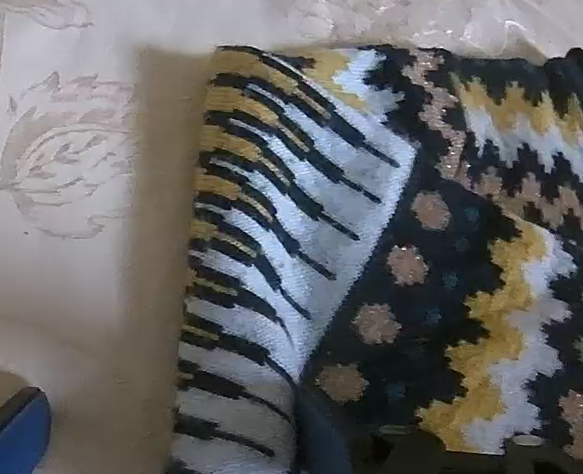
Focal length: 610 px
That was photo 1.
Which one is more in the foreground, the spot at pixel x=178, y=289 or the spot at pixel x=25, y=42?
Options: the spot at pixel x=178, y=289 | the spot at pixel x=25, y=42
the spot at pixel x=178, y=289
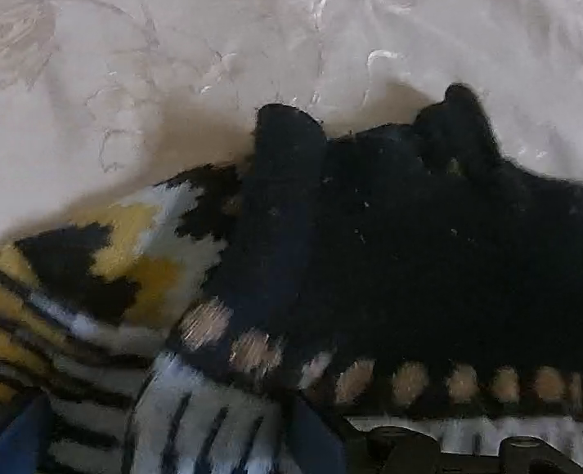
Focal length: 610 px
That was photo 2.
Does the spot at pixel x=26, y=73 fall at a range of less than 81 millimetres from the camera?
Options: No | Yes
No
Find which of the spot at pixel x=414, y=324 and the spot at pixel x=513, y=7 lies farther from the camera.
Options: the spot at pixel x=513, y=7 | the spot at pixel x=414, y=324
the spot at pixel x=513, y=7
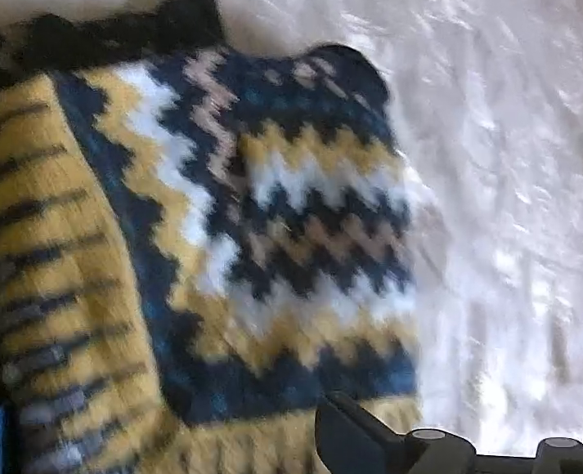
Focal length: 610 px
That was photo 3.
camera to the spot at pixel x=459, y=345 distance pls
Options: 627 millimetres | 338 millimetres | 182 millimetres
338 millimetres
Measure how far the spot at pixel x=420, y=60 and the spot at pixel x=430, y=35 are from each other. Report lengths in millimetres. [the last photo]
32 millimetres
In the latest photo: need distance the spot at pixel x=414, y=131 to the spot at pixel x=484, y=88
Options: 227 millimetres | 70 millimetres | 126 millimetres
126 millimetres
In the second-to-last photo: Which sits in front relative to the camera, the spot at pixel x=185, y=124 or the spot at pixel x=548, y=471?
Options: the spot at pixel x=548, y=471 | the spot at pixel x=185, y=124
the spot at pixel x=548, y=471
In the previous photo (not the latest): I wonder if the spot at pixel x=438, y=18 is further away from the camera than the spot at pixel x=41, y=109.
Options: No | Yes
Yes
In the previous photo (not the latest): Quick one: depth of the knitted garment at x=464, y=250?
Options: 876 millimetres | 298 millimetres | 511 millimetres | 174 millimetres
174 millimetres
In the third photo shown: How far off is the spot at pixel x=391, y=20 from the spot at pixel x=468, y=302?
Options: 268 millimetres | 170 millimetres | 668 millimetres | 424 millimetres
170 millimetres
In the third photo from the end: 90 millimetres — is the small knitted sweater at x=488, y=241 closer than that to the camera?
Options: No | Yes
No
